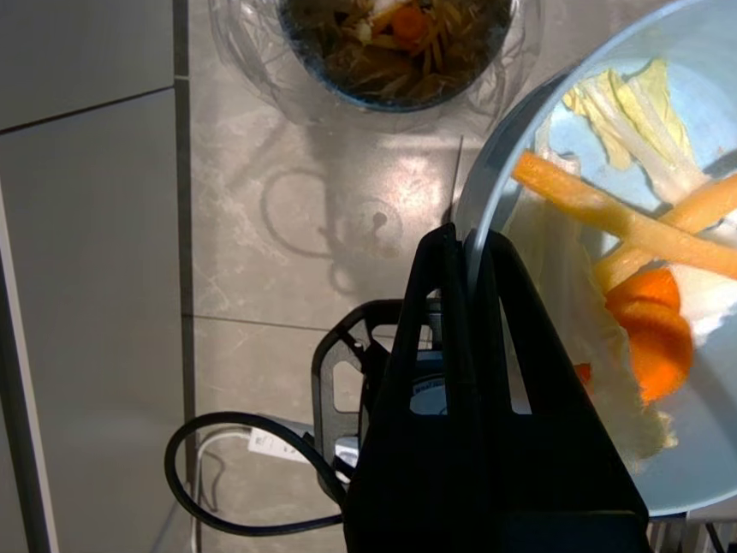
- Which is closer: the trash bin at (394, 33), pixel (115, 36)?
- pixel (115, 36)
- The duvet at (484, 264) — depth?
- duvet not found
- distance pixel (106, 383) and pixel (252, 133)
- about 36.7cm
